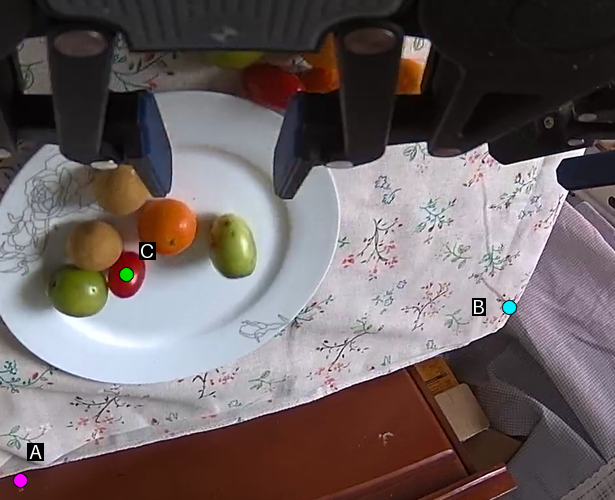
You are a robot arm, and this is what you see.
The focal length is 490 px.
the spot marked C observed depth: 25.3 cm
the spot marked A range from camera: 32.0 cm
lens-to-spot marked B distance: 49.5 cm
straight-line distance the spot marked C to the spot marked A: 22.9 cm
